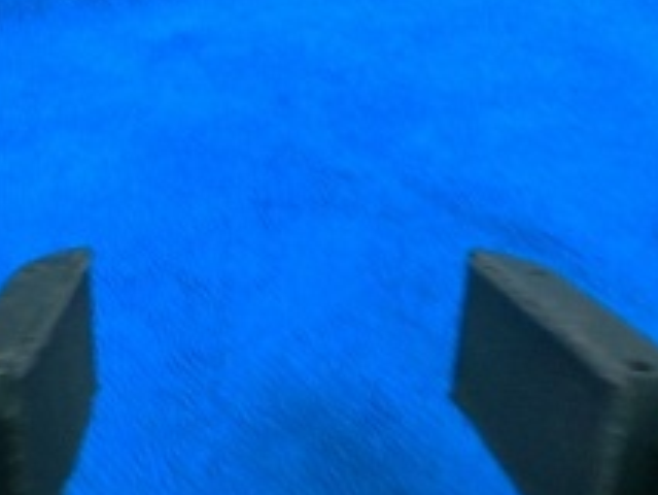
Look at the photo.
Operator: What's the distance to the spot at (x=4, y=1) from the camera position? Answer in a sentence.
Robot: The camera is 22.3 centimeters from the spot at (x=4, y=1).
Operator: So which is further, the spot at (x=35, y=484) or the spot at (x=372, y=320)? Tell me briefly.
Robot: the spot at (x=372, y=320)
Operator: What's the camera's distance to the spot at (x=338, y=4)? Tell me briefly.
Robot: Depth: 23.0 centimeters.
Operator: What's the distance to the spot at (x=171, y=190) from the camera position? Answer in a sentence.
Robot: It's about 17.7 centimeters away.
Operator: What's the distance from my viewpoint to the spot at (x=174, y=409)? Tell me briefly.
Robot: Approximately 14.2 centimeters.
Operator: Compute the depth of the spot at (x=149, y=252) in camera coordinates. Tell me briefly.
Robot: 16.5 centimeters.
